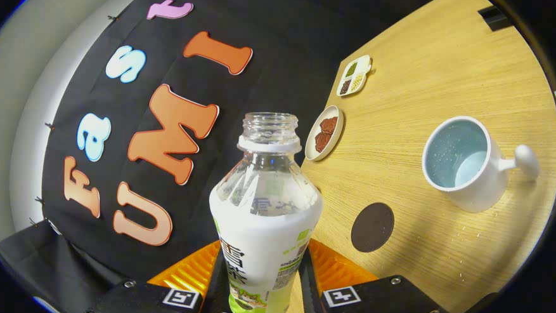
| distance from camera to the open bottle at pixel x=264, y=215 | 8.6 cm |
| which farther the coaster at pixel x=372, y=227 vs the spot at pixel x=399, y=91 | The spot at pixel x=399, y=91 |
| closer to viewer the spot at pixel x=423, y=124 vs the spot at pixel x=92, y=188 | The spot at pixel x=423, y=124 |
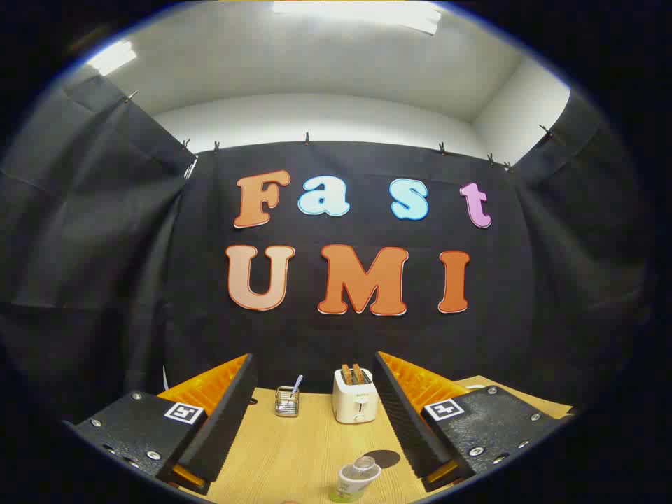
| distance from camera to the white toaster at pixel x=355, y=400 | 51.5 cm |
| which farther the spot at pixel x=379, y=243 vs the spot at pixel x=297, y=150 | The spot at pixel x=297, y=150 |
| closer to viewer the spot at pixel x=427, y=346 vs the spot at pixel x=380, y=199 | The spot at pixel x=427, y=346 |
